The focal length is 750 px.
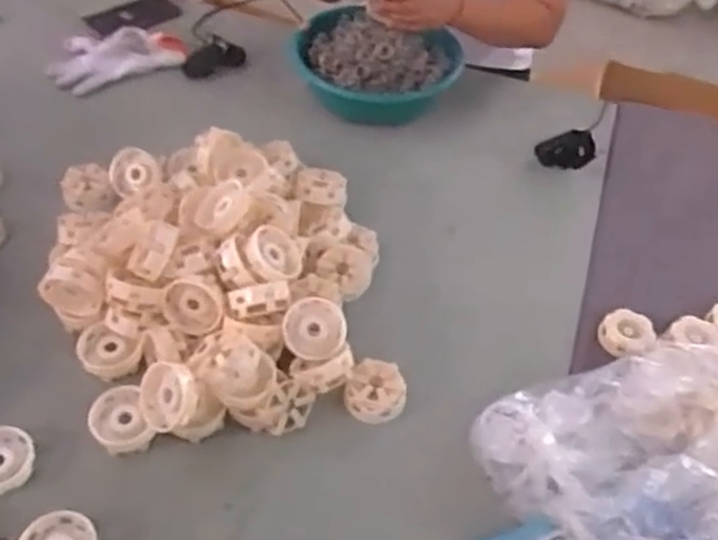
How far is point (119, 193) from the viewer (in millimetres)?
1019

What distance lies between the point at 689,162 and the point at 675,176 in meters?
0.04

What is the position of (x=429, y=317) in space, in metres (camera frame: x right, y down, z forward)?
(0.093, 0.063, 0.990)

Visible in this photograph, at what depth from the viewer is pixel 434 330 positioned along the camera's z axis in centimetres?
98.0

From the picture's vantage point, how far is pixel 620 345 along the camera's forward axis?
88.5 centimetres

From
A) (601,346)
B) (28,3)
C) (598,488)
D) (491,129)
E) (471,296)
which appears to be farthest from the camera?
(28,3)

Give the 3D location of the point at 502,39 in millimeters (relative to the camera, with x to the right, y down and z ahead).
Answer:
(243, -389, 1265)

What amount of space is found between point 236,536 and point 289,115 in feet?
2.28

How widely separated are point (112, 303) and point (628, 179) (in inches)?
31.79

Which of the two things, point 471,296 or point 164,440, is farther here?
point 471,296

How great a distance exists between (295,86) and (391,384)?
611 mm

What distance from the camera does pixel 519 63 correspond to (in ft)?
4.62

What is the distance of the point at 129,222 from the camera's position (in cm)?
91.1

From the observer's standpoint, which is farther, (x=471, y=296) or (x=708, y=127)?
(x=708, y=127)

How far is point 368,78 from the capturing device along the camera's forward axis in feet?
3.77

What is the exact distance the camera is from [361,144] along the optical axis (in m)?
1.16

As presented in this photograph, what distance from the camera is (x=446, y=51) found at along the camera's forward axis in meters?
1.17

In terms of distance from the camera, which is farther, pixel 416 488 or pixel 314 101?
pixel 314 101

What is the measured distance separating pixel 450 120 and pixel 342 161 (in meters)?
0.19

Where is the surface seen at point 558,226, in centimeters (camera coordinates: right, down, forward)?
(28.6, -6.3, 107.0)

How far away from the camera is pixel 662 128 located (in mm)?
1243

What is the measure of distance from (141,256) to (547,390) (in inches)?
18.54

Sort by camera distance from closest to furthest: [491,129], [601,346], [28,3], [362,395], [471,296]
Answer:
[362,395]
[601,346]
[471,296]
[491,129]
[28,3]
